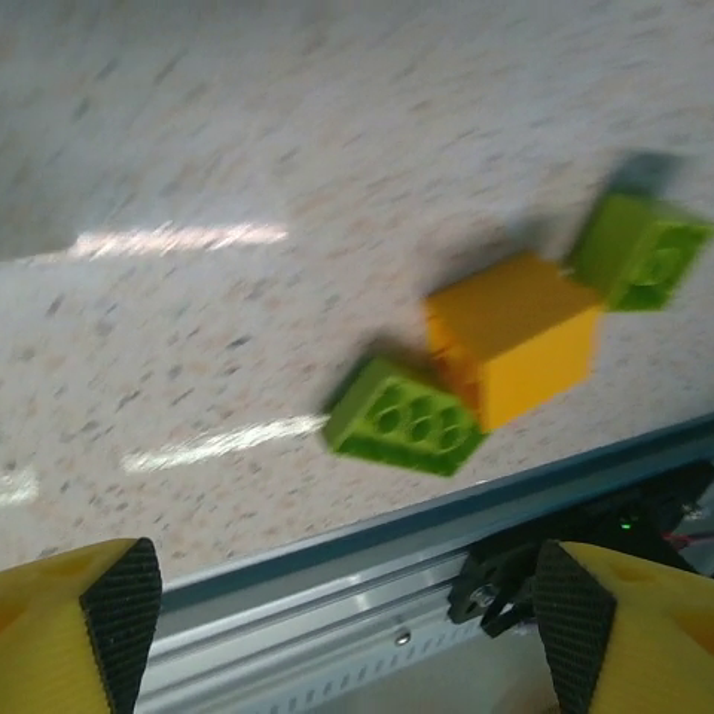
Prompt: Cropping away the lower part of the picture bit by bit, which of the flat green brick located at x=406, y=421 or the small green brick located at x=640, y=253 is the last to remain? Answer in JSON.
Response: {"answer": "the small green brick"}

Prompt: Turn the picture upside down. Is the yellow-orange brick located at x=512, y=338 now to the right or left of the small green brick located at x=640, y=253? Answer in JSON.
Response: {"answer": "right"}

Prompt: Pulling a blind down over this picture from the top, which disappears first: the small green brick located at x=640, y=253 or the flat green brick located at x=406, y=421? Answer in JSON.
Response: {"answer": "the small green brick"}

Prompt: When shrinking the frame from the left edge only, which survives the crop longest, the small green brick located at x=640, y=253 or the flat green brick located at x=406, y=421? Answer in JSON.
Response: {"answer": "the small green brick"}

